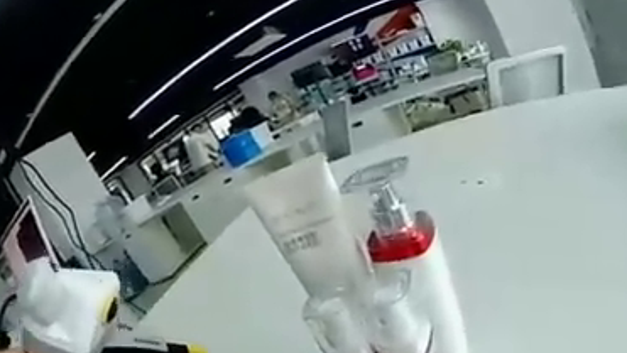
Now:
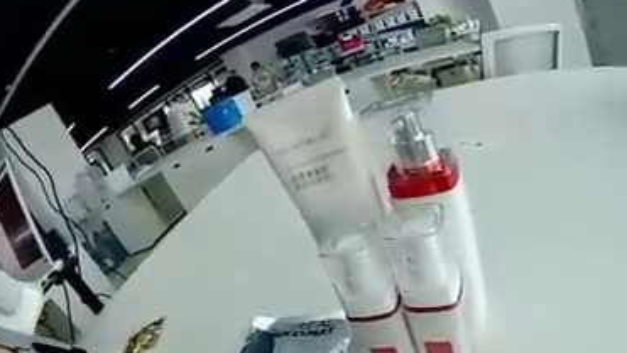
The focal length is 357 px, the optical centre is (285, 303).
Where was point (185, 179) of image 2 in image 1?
[204, 211]
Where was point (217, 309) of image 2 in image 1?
[229, 348]
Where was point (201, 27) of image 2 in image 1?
[219, 58]
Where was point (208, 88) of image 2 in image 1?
[227, 118]
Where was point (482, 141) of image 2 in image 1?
[481, 178]
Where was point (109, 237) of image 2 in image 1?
[129, 266]
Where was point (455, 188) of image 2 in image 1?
[429, 250]
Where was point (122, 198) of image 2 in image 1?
[142, 228]
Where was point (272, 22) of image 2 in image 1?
[287, 52]
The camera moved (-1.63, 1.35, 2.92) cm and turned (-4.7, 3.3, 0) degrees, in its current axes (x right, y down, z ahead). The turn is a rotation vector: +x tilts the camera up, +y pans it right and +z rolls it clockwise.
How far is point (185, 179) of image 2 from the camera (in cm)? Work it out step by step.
Match in image 1: (204, 211)
Lens distortion: too large to triangulate
Depth by eye: about 293.5 cm
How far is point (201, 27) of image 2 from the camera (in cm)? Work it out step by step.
Match in image 1: (219, 58)
Lens distortion: too large to triangulate
Depth by eye: about 408.7 cm
